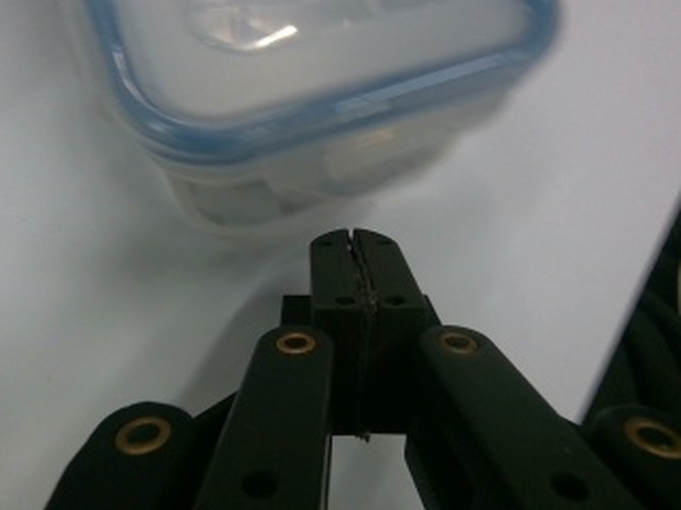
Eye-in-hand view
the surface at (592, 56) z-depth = 165 mm
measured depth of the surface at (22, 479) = 95 mm
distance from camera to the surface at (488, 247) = 134 mm
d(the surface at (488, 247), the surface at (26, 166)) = 131 mm
